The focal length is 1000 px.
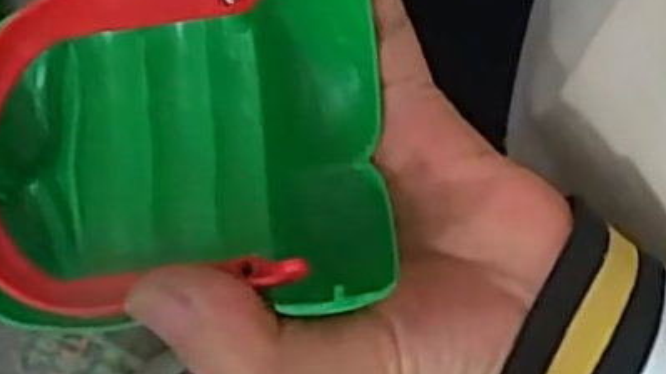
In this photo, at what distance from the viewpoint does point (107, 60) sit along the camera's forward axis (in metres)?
0.24

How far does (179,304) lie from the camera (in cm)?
19.8

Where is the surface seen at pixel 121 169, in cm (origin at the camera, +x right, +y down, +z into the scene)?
(-5.0, -0.4, 24.0)

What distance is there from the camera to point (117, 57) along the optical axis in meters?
0.24

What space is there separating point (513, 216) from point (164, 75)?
0.09 m

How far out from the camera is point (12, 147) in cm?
25.2

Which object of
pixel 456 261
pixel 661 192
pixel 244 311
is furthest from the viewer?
pixel 661 192

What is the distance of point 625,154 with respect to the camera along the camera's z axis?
282 millimetres

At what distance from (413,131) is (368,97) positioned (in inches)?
0.57

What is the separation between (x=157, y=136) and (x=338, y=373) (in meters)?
0.07

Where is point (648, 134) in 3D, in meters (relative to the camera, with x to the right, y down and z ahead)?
(0.089, -0.015, 0.277)

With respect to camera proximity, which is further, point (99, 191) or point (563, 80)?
point (563, 80)

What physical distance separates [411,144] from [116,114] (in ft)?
0.24

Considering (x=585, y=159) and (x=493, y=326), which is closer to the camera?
(x=493, y=326)

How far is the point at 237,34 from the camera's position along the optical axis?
241 millimetres

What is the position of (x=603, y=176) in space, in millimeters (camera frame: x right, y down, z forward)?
(79, -3, 286)

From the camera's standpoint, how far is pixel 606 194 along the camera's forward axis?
0.29 meters

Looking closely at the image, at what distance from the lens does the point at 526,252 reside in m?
0.24

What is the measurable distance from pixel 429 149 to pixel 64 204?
0.293 feet

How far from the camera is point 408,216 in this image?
253 millimetres

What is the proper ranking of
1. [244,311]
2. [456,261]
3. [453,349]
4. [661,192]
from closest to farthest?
1. [244,311]
2. [453,349]
3. [456,261]
4. [661,192]

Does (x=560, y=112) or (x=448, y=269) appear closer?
(x=448, y=269)

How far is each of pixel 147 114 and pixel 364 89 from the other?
0.05 metres
